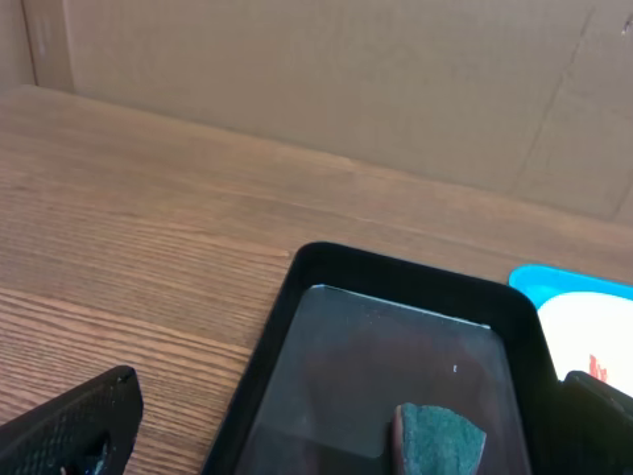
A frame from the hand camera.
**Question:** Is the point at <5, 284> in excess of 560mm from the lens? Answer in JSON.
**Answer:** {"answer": false}

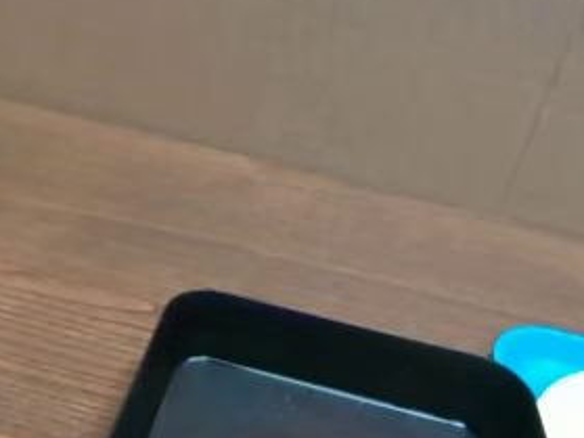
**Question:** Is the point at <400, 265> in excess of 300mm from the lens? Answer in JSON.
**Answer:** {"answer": true}

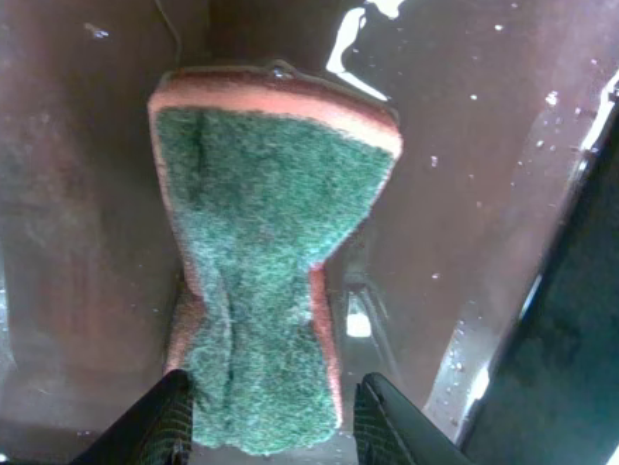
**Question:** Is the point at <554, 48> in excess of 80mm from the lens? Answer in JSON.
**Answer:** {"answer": true}

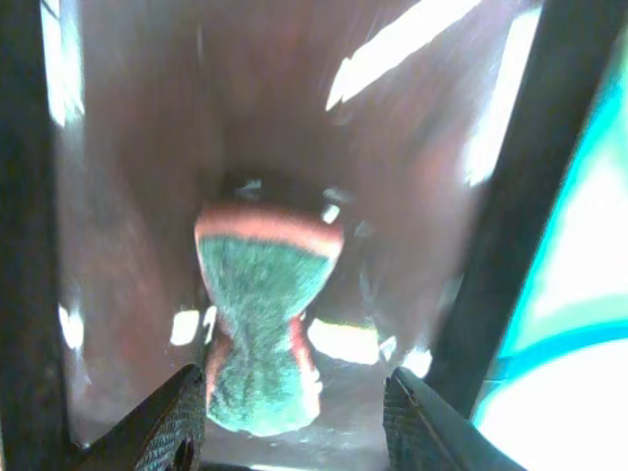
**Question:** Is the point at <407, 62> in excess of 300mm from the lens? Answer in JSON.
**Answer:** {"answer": false}

